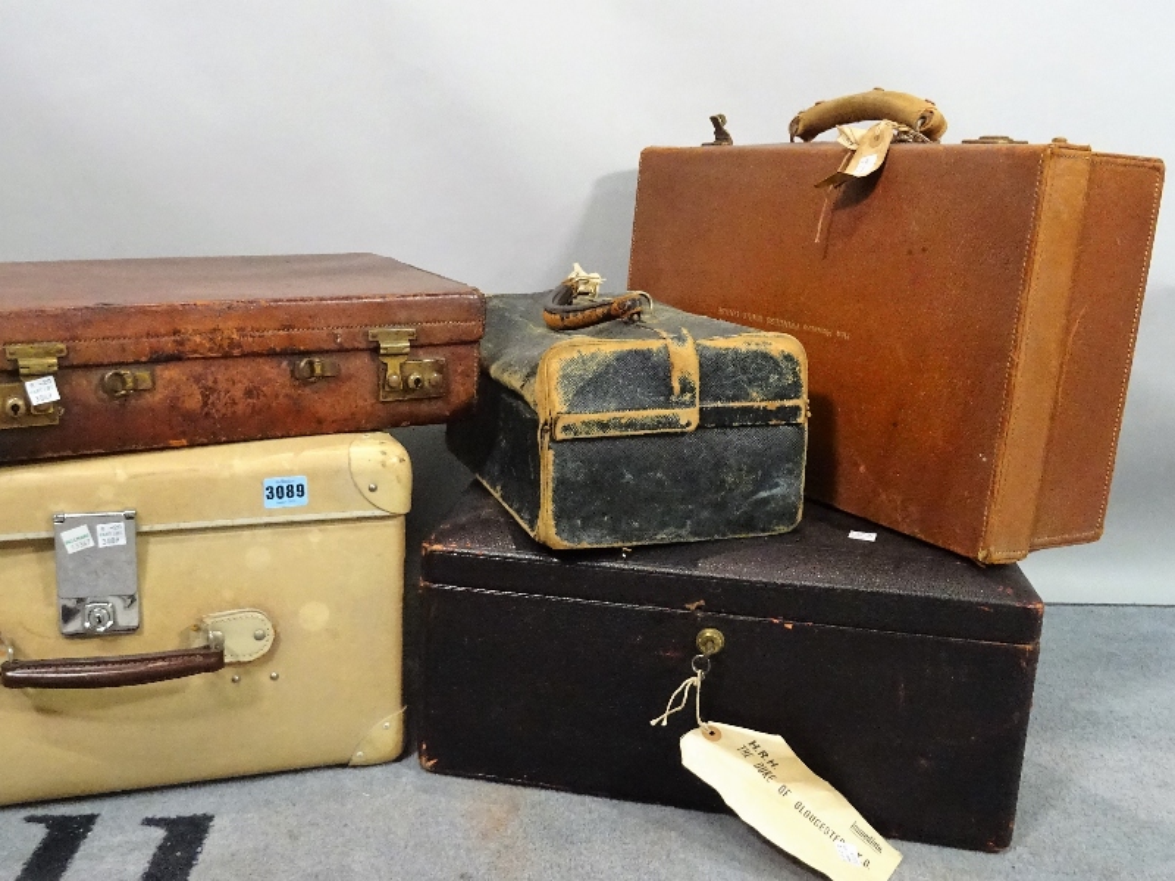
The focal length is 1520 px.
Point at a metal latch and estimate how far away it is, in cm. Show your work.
Position in the image: (97, 573)
Edges: (97, 514), (97, 635)
Span in the image = 635 − 514 = 121 px
True span ≈ 7.9 cm
Distance from the camera = focal length × true span / span in the image = 1520 × 7.9 / 121 = 99.2 cm
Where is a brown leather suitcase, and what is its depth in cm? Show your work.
Position in the image: (782, 665)
Edges: (425, 639), (1028, 692)
Span in the image = √((1028 − 425)² + (692 − 639)²) = 605 px
True span ≈ 40.2 cm
Distance from the camera = focal length × true span / span in the image = 1520 × 40.2 / 605 = 101.0 cm
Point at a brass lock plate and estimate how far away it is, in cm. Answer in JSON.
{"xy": [8, 408], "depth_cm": 97.2}
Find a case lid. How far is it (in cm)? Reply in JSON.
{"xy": [18, 504], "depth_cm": 97.8}
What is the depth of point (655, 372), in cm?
99.3
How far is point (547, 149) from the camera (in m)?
1.341
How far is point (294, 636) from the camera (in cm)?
104.5
